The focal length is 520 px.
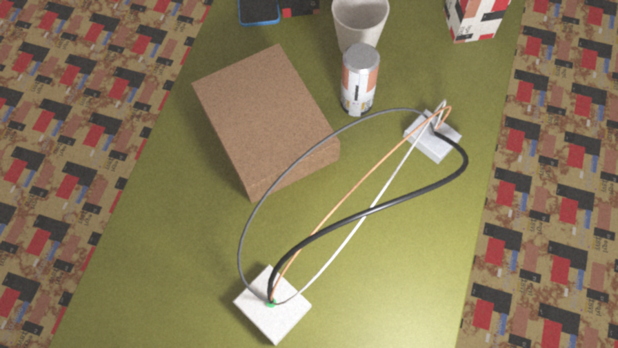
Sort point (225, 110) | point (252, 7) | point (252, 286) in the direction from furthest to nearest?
point (252, 7) > point (225, 110) > point (252, 286)

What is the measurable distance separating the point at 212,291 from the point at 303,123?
0.280m

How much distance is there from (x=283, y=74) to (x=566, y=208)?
1.245 metres

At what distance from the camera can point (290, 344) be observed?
0.720 m

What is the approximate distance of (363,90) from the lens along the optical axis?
0.774 metres

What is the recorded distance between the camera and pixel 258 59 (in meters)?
0.822

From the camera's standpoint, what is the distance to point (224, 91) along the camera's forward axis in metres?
0.802

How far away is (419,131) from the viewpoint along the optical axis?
2.658ft

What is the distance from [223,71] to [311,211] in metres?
0.260

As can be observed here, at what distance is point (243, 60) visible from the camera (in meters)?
0.823

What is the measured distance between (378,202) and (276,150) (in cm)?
17.6

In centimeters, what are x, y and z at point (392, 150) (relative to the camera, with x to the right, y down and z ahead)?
(10.9, -3.0, 68.2)

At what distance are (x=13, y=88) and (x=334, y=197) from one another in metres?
1.615

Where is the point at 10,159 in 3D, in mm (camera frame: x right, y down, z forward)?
(-1032, -49, 1793)

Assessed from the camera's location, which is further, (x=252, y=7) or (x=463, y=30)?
(x=252, y=7)

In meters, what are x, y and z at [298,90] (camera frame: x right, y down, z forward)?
(-0.016, -0.129, 0.799)

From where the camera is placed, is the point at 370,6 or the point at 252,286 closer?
the point at 252,286

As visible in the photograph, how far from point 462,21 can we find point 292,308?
52.9cm

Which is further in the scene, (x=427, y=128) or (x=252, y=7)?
(x=252, y=7)

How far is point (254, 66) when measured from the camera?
32.19 inches

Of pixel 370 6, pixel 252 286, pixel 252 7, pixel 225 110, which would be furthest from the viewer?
pixel 252 7

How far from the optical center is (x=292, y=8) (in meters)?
0.913

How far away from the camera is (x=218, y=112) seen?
788 millimetres
